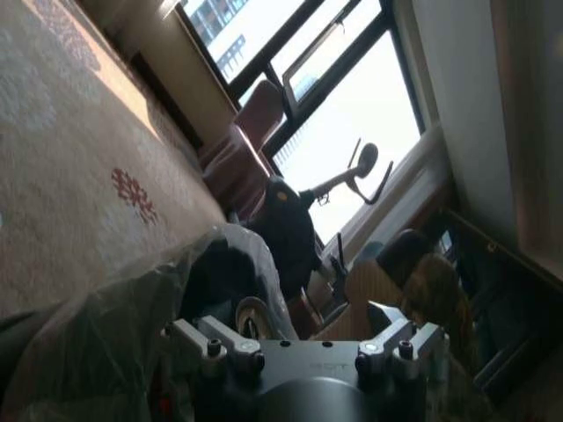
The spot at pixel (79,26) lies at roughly 1.579 m from the camera.
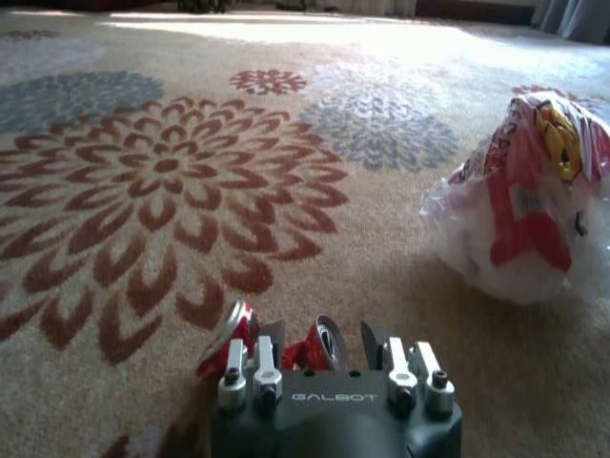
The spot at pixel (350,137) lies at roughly 0.559 m from the camera.
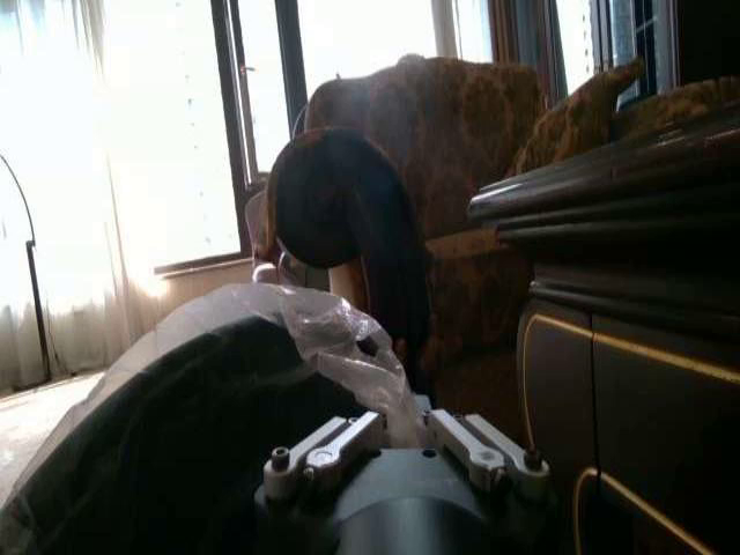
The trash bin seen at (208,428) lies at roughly 0.216 m from the camera.
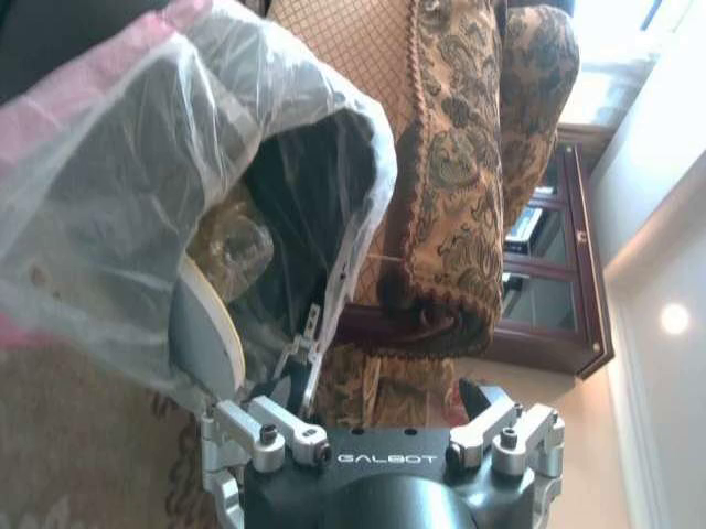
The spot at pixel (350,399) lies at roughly 0.844 m from the camera.
